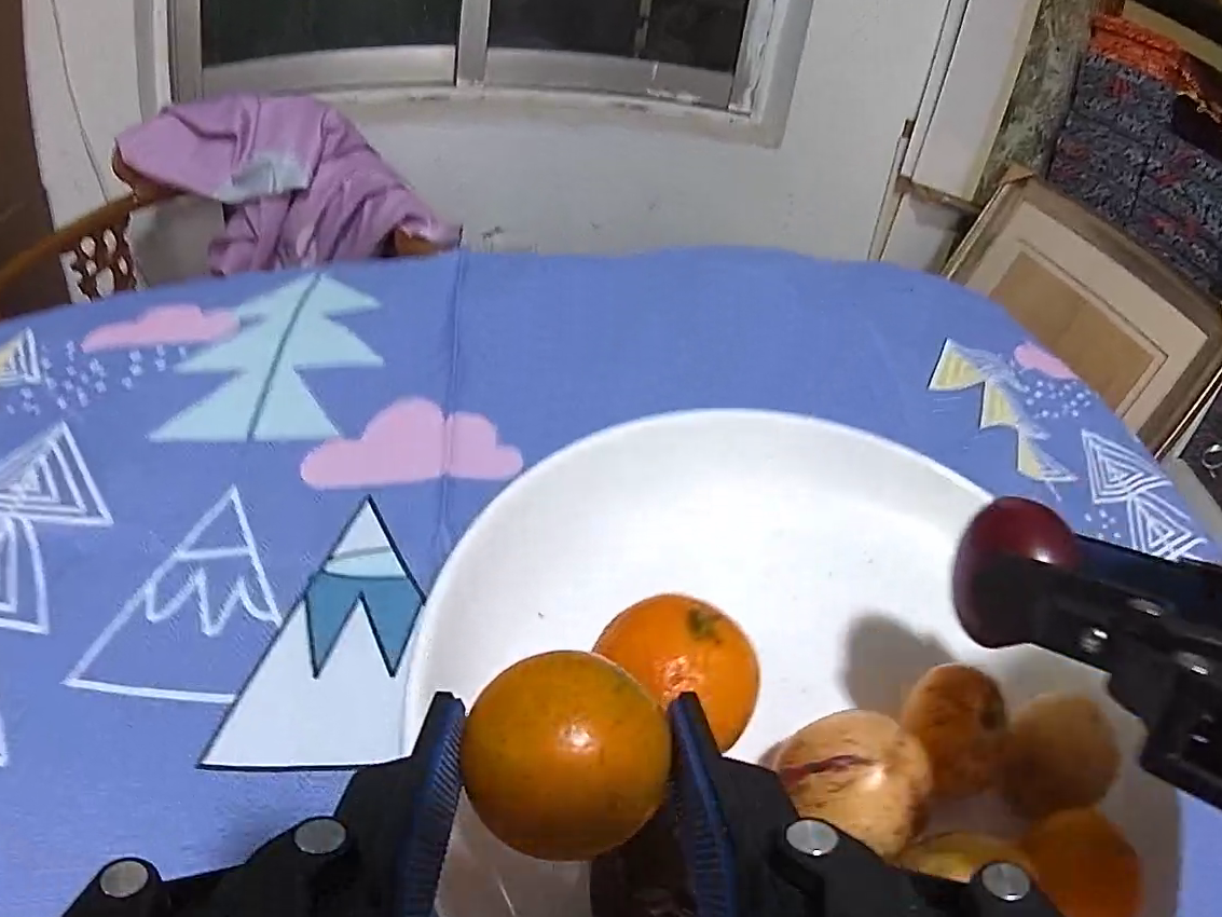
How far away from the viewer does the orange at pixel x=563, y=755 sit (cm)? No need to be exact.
Estimated at 10 centimetres.
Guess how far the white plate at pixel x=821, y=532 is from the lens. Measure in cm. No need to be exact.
The white plate at pixel x=821, y=532 sits about 24 centimetres away.
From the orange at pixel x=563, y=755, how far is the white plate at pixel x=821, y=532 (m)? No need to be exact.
Approximately 0.17 metres.
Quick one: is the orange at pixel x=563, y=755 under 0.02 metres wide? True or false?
false
